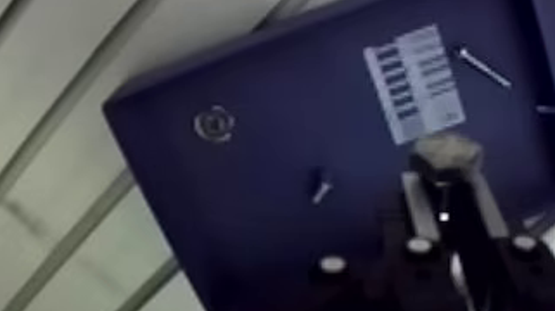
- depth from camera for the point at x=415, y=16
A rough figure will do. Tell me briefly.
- Looks like 29 centimetres.
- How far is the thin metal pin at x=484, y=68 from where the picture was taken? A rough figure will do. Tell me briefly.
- Estimated at 30 centimetres.
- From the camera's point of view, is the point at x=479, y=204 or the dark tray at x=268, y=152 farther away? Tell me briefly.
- I think the dark tray at x=268, y=152.
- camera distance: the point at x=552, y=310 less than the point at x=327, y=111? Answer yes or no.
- yes
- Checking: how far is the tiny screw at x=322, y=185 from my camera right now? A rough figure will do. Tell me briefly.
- It's about 32 centimetres away.
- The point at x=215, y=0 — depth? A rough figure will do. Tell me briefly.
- Estimated at 30 centimetres.
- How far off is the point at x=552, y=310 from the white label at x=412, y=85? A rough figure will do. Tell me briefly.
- Straight line: 21 centimetres.
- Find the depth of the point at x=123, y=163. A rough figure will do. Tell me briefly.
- The camera is 33 centimetres from the point at x=123, y=163.
